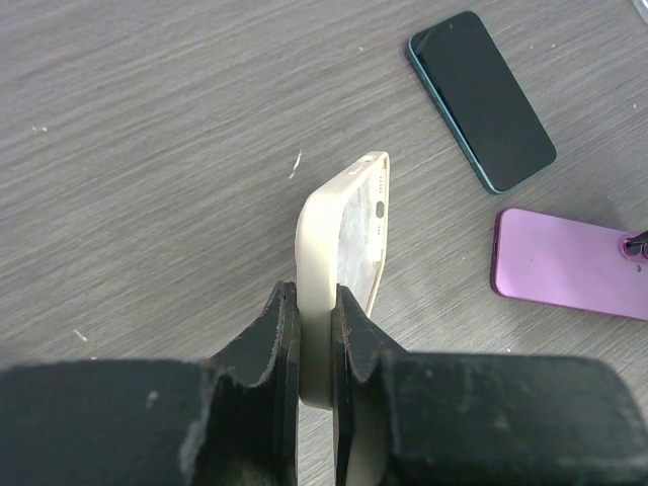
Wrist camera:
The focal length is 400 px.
How far is it from the dark phone at (482, 103) over to the glossy purple phone at (554, 260)?

They're about 13.7 cm apart.

Estimate the physical length of the dark phone at (482, 103) from the picture.

Looks like 14.3 cm.

